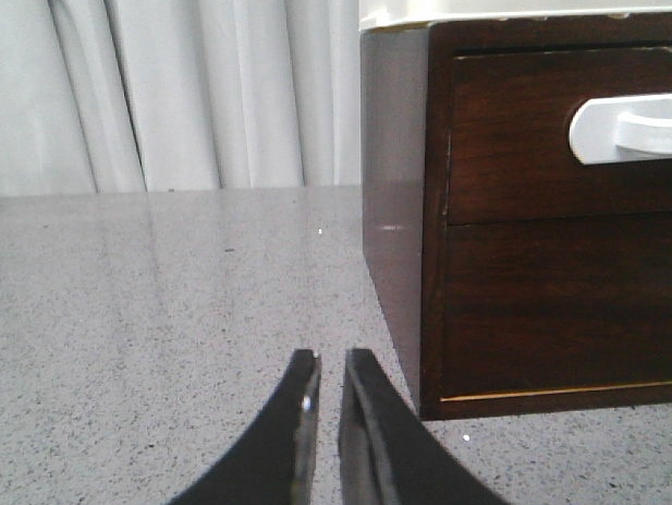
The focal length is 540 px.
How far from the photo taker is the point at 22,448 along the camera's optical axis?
1.052 feet

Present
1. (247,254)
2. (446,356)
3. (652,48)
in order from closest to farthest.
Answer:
(652,48), (446,356), (247,254)

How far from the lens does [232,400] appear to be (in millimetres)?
351

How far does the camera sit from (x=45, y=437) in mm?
328

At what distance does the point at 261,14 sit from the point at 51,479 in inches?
24.77

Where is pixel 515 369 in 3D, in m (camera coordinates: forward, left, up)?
(0.311, -0.102, -0.066)

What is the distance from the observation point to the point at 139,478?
294 millimetres

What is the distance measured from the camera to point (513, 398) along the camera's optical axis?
31.7 centimetres

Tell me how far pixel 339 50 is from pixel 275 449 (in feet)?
2.485

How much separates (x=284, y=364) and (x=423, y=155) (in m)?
0.197

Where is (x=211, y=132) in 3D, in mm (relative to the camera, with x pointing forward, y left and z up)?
(822, 191, 185)

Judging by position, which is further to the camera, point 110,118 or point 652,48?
point 110,118

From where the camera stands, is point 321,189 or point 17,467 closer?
point 17,467

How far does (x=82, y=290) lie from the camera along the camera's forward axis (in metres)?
0.524

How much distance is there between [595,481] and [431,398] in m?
0.089

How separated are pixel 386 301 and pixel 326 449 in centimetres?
14.6

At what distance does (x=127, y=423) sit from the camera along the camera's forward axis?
0.337 metres

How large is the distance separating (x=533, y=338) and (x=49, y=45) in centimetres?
76.0

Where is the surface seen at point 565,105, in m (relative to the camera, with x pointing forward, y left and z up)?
(0.252, -0.108, 0.069)

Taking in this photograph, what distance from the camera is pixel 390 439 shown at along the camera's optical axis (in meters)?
0.080

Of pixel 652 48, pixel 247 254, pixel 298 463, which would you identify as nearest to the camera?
pixel 298 463

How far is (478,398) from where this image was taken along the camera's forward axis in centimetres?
31.6

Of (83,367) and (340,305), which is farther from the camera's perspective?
(340,305)
